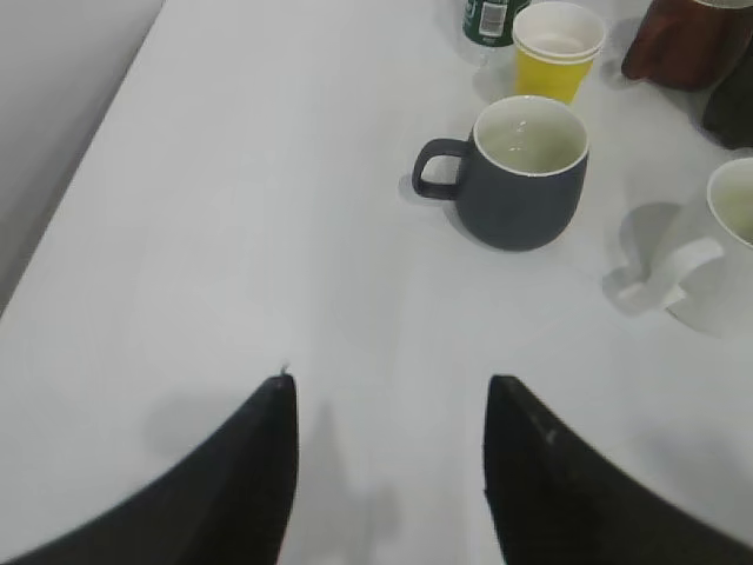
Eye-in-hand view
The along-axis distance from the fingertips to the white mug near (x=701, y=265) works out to nine inches.
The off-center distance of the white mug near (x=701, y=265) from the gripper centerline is eight inches to the right.
